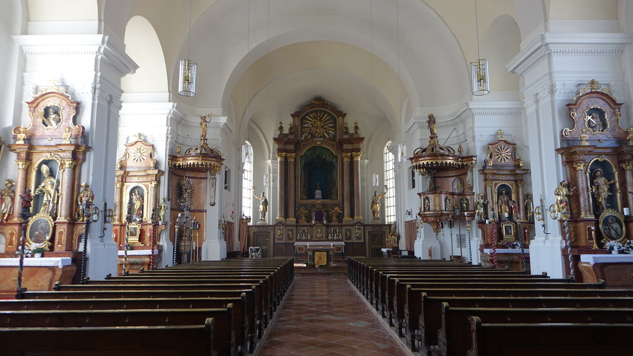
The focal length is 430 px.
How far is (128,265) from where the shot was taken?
436 inches

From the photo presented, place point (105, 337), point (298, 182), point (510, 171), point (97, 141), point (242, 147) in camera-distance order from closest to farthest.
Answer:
point (105, 337) < point (97, 141) < point (510, 171) < point (242, 147) < point (298, 182)

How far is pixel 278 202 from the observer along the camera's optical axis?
2188 cm

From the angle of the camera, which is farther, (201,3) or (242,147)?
(242,147)

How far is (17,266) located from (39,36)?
4182 millimetres

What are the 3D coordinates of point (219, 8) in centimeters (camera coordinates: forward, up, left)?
(1298, 516, 294)

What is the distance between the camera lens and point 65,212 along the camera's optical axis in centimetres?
744

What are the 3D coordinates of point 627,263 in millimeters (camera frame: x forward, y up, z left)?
(6871, -1381, -5003)

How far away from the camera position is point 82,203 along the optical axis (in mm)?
7438

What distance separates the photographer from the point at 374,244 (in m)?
20.8

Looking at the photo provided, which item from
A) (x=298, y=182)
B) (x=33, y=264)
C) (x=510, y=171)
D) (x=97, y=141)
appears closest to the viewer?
(x=33, y=264)

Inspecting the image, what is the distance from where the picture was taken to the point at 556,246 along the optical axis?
7.67m

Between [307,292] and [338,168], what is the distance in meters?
13.1

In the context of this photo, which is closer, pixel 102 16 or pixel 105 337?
pixel 105 337

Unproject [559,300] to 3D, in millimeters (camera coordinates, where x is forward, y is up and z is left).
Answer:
(4062, -1162, -2312)

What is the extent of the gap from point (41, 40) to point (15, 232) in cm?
354

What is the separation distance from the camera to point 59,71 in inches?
316

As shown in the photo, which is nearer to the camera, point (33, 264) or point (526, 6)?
point (33, 264)

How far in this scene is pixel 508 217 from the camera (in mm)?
11648

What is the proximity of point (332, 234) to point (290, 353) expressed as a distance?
16185 millimetres

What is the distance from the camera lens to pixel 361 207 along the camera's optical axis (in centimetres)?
2295

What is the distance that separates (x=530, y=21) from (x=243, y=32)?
917 centimetres

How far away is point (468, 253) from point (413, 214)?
103 inches
